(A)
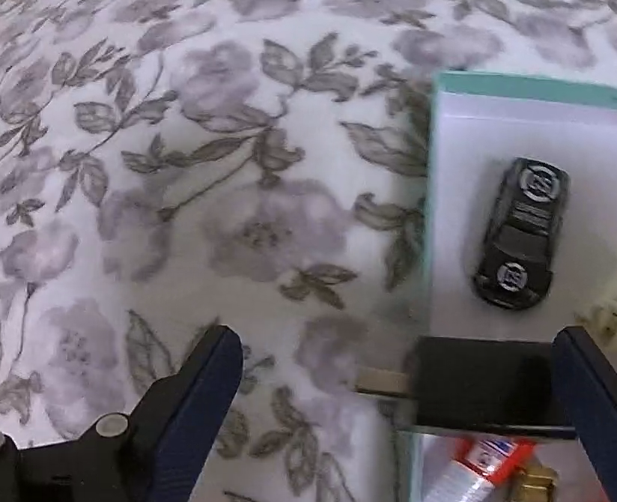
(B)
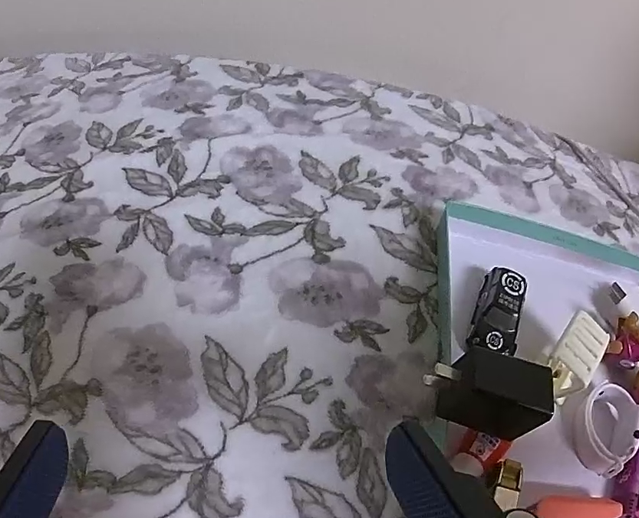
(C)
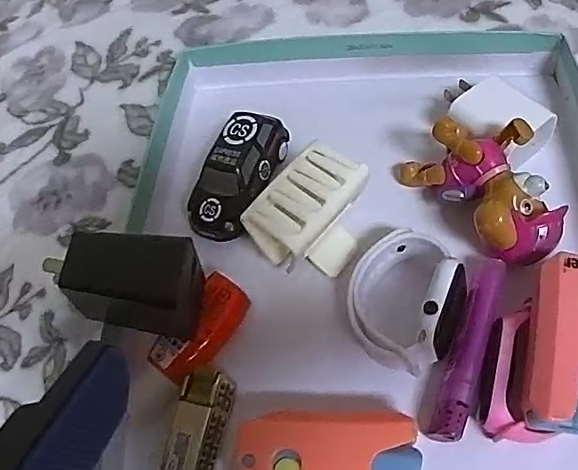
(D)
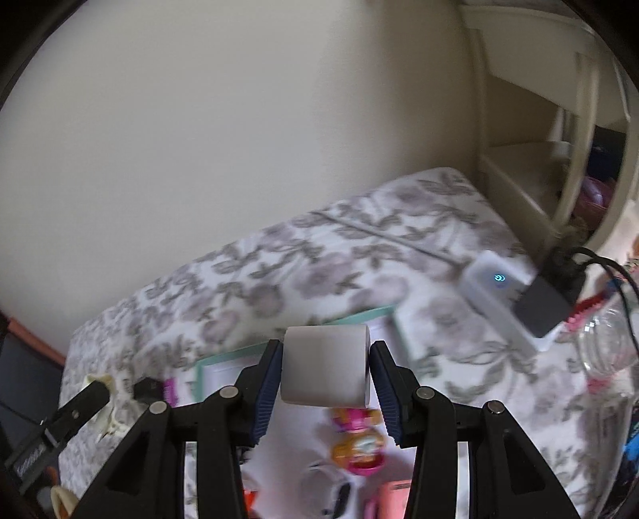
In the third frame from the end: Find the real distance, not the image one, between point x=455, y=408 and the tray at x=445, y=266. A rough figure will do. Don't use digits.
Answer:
four inches
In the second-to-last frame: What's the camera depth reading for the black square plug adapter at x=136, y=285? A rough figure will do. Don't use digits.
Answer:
eight inches
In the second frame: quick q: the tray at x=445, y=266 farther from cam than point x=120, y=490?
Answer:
yes
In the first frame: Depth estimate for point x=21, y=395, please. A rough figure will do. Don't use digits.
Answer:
eight inches
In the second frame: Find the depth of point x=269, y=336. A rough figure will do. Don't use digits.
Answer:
eleven inches
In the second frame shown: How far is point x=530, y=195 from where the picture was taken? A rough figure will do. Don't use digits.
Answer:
sixteen inches
